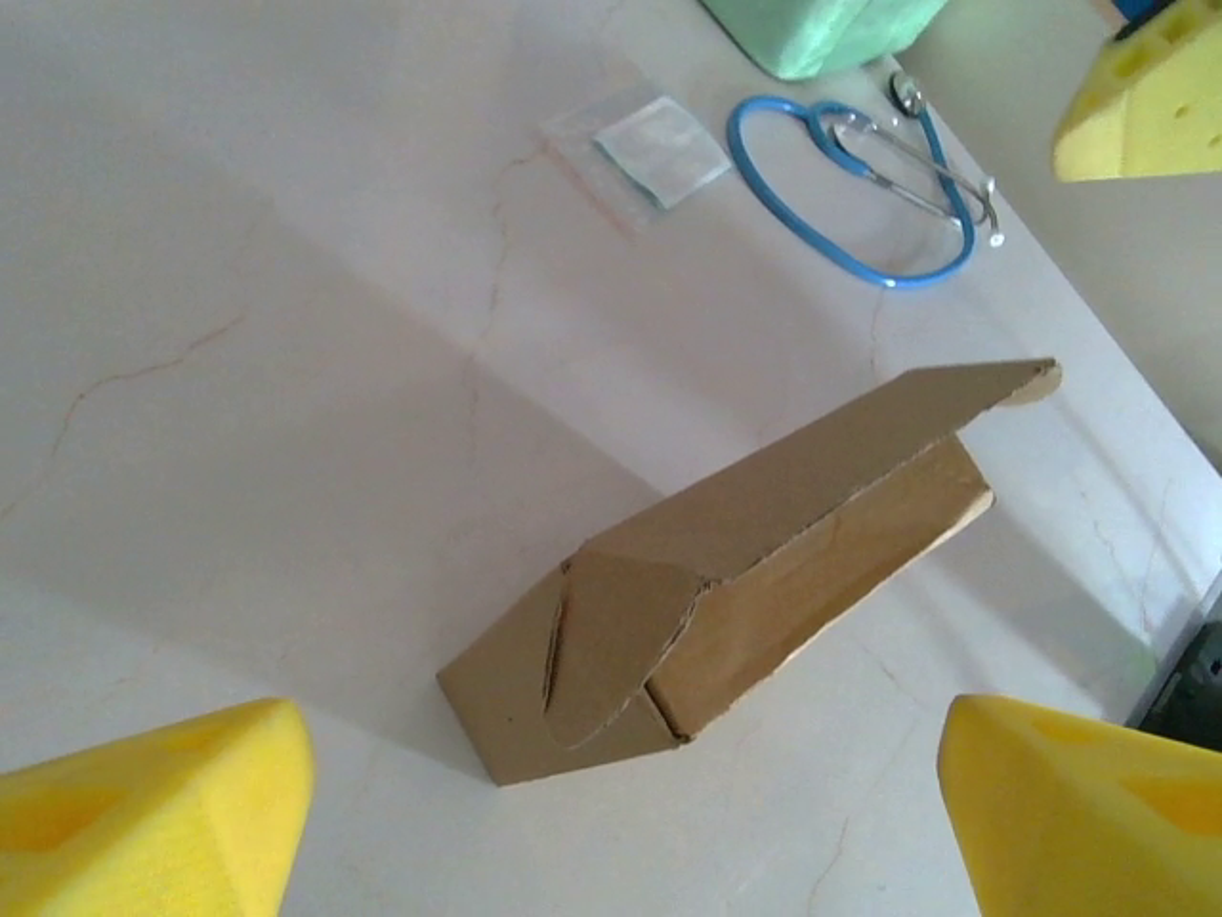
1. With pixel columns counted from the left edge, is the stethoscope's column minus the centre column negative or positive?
positive
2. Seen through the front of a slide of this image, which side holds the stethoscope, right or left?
right
